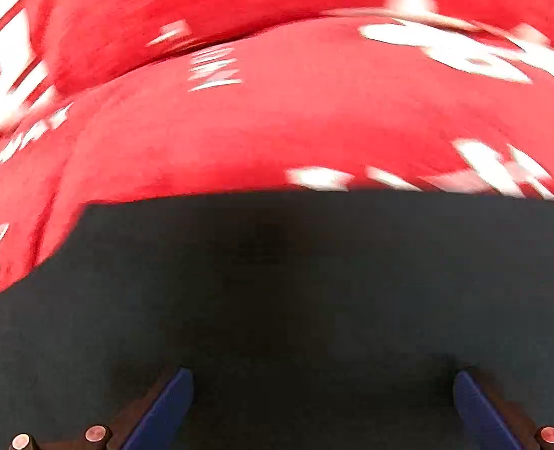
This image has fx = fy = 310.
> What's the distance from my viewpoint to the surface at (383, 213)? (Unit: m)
About 0.127 metres
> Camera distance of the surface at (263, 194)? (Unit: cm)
About 13.8 centimetres
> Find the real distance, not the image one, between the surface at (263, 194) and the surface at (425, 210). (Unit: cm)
About 7.2 centimetres
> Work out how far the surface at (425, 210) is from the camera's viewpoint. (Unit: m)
About 0.125 metres
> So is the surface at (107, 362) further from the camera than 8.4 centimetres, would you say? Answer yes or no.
Yes
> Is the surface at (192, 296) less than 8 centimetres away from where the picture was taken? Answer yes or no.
No
